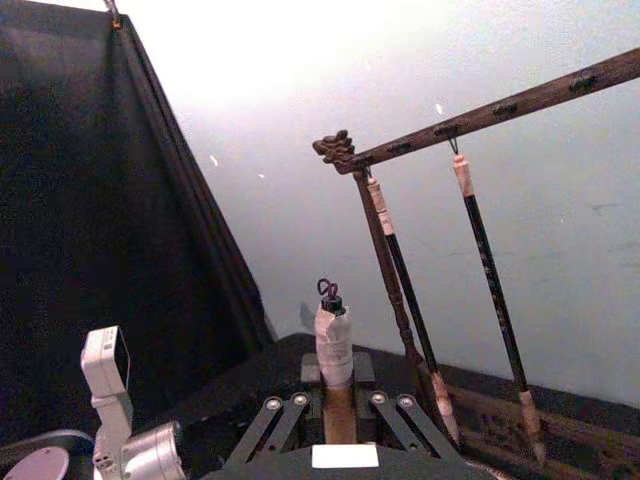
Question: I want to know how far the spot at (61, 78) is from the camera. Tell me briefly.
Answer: From the lens, the spot at (61, 78) is about 86.3 cm away.

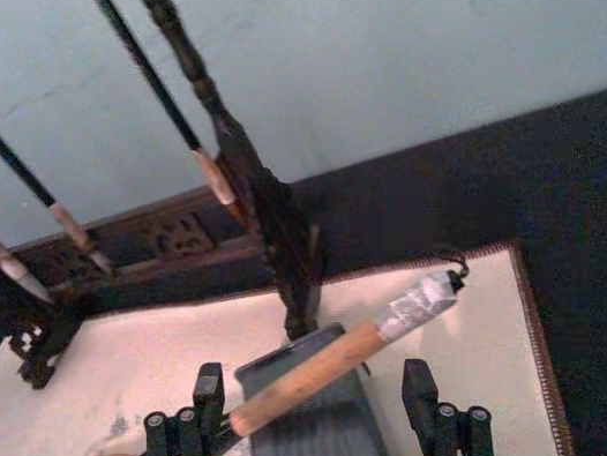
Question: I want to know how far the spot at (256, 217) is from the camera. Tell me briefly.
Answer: From the lens, the spot at (256, 217) is about 26.6 cm away.

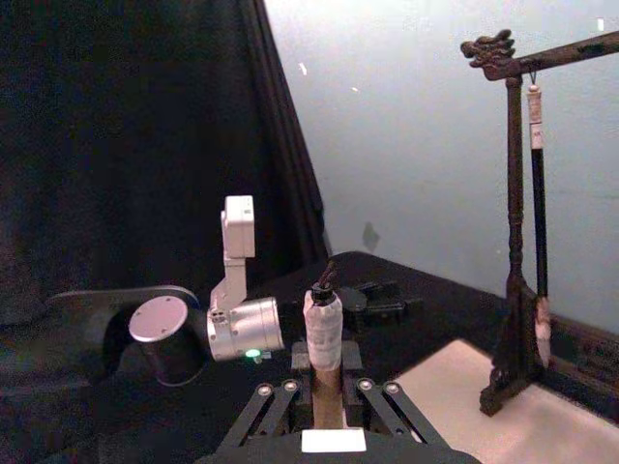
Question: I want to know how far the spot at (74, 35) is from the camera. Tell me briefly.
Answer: From the lens, the spot at (74, 35) is about 75.3 cm away.

